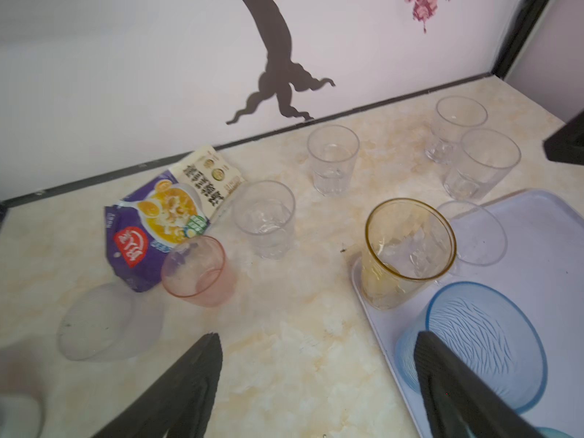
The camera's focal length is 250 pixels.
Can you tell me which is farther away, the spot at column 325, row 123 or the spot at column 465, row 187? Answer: spot at column 325, row 123
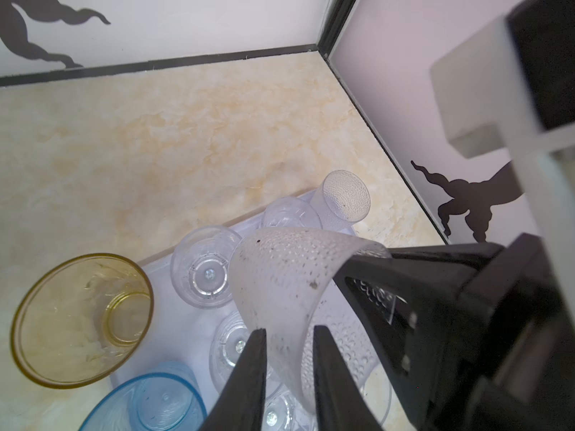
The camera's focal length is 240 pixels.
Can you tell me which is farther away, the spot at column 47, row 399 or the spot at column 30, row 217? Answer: spot at column 30, row 217
